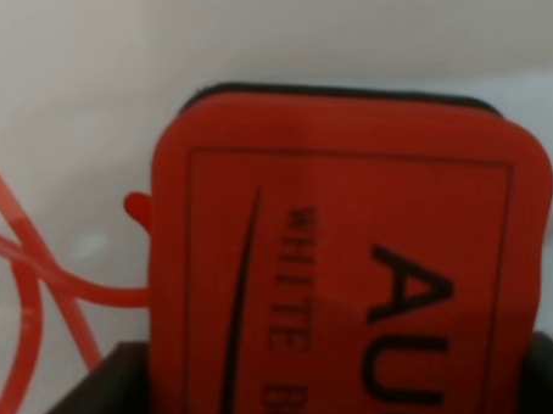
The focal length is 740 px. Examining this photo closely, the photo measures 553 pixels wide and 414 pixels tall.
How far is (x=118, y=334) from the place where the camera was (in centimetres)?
14.3

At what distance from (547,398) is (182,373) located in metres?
0.049

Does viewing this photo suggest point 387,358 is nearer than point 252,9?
Yes

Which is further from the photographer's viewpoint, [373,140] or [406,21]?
[406,21]

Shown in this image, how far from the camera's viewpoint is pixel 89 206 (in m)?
0.134

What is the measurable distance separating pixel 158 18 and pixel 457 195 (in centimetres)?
5.9

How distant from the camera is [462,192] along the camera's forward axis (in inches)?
3.87

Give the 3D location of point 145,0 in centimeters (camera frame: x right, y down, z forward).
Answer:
(-2.2, -3.4, 12.4)

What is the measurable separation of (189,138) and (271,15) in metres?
0.037

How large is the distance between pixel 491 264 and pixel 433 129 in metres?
0.020

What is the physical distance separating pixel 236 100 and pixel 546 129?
63mm

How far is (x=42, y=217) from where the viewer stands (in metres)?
0.135

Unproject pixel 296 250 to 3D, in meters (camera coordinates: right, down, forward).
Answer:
(0.003, 0.006, 0.100)

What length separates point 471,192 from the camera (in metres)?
0.098

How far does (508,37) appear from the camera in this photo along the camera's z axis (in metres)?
0.127

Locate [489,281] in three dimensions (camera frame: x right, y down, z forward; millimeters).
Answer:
(29, 10, 101)

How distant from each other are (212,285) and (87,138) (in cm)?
4.4

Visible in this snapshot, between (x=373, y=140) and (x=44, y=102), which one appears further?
(x=44, y=102)

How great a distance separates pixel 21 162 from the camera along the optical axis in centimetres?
13.2

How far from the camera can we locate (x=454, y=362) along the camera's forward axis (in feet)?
0.337

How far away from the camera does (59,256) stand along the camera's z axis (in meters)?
0.137
